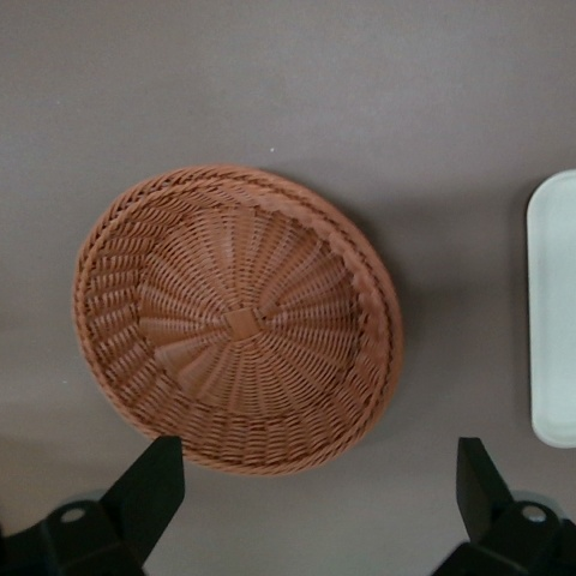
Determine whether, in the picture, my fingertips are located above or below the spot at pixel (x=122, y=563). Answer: The fingertips appear above the spot at pixel (x=122, y=563) in the picture.
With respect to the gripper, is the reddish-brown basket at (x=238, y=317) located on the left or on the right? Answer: Left, that's it.
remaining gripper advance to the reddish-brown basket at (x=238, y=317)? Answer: Close to 28.2 centimeters.
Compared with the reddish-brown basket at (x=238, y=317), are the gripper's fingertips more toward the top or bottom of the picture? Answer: The gripper's fingertips are nearer the bottom of the picture than the reddish-brown basket at (x=238, y=317).
